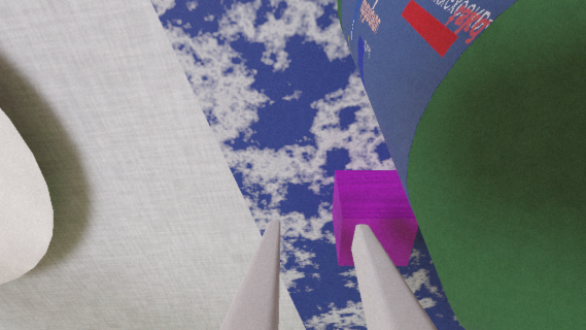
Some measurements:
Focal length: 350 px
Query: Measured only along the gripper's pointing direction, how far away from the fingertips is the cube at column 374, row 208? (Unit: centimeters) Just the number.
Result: 3.2
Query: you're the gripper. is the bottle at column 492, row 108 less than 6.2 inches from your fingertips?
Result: Yep.
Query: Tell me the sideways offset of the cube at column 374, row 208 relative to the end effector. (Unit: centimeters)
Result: 3.1 to the right
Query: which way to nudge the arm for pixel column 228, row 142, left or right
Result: left
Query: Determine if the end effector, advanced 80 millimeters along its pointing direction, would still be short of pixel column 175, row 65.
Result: Nope.
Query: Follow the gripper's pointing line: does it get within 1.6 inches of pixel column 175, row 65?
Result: Nope.
